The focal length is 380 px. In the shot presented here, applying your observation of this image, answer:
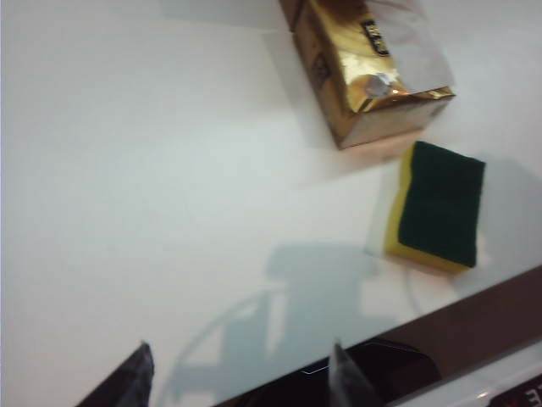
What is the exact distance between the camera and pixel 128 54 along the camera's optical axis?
36.7cm

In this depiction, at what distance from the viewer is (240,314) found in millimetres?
301

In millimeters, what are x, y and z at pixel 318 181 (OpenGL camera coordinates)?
(37, 22, -352)

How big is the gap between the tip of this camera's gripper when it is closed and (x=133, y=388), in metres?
0.025

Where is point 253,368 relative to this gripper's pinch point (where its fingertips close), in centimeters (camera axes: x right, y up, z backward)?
(-0.9, -8.5, -19.5)

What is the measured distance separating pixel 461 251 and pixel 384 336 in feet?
0.308

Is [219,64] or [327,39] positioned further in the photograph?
[219,64]

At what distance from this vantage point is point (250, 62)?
386 millimetres

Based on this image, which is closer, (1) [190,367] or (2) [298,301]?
(1) [190,367]

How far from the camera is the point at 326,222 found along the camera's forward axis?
13.35 inches

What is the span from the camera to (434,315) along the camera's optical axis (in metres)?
0.327

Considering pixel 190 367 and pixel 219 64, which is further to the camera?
pixel 219 64

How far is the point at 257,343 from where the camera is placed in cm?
29.6

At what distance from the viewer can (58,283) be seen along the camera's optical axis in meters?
0.288

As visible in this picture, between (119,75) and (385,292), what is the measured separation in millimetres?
308

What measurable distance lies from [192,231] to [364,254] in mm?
148

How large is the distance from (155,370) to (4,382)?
0.328 feet

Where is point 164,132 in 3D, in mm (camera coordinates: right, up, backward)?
(-102, 64, -345)

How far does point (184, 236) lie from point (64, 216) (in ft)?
0.307

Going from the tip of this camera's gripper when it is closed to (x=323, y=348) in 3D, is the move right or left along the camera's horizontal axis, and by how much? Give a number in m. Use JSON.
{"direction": "right", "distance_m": 0.045}

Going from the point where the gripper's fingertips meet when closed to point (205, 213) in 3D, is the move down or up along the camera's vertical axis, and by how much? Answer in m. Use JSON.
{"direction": "up", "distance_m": 0.031}

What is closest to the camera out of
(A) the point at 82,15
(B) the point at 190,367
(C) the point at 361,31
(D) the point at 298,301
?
(B) the point at 190,367

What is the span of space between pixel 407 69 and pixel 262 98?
134mm

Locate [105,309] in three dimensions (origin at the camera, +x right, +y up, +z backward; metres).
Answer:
(-0.128, -0.078, -0.287)

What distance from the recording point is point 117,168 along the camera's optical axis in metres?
0.326

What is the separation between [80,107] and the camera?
340 millimetres

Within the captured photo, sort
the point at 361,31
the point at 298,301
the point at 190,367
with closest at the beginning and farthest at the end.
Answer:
the point at 190,367 → the point at 298,301 → the point at 361,31
